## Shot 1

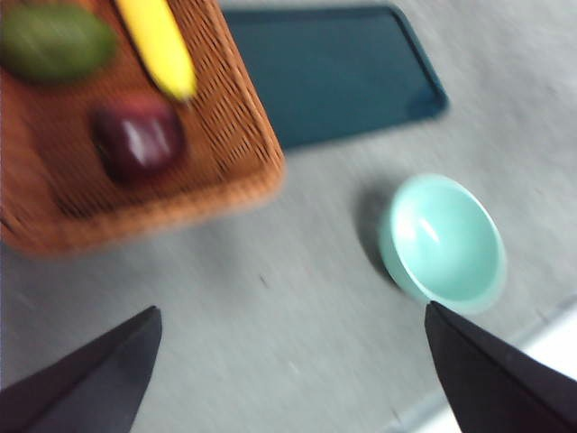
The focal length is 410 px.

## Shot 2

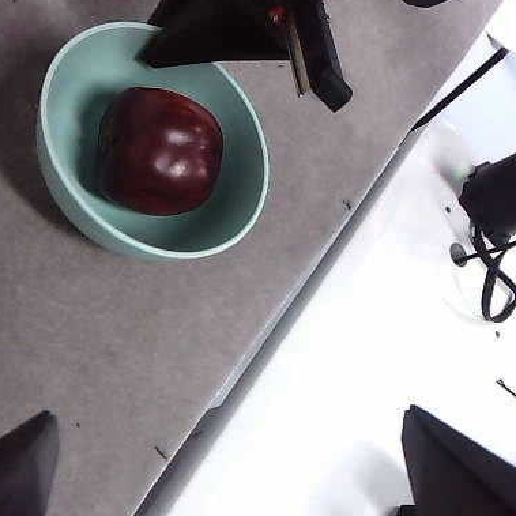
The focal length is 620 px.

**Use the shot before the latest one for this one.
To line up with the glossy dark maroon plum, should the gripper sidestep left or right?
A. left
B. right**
A

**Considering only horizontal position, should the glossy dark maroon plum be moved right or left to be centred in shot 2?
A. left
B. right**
B

